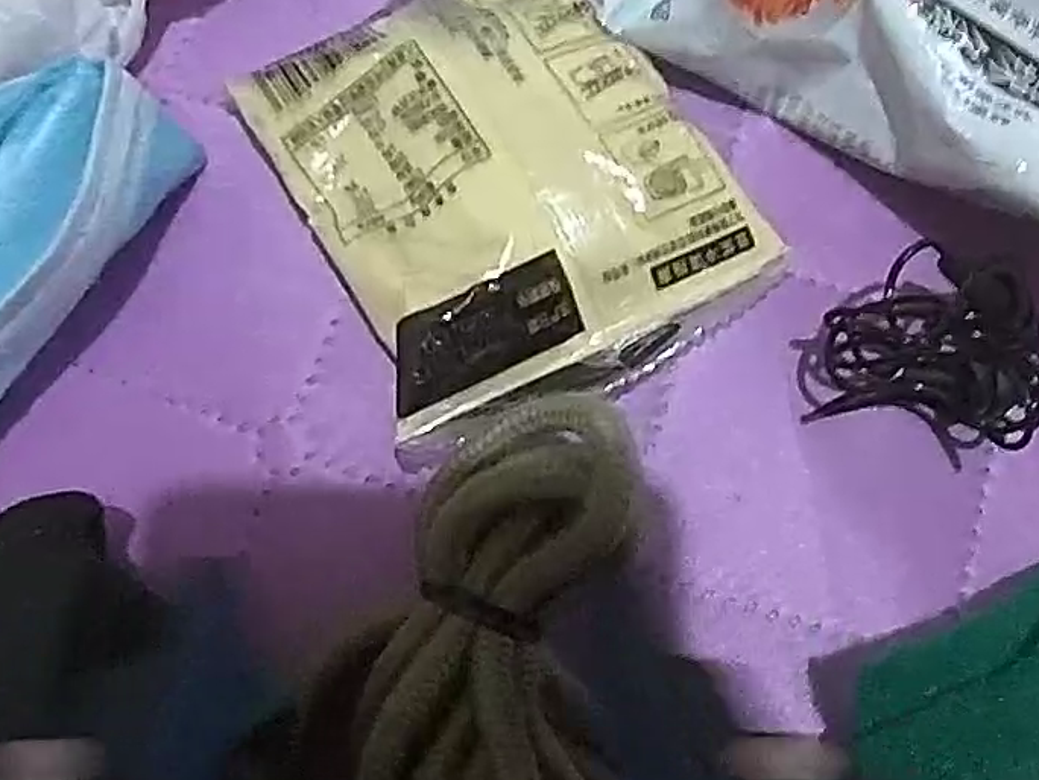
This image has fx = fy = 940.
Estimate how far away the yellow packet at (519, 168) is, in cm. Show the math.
Physical size ≈ 6.7 cm
Endpoints: (329, 262), (669, 96)
Size in the image = √((669 - 329)² + (262 - 96)²) = 378 px
Distance = focal length · physical size / size in the image = 940 · 6.7 / 378 = 16.7 cm
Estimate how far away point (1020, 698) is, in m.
0.11
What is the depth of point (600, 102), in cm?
15.7
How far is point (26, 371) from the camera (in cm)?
17.3
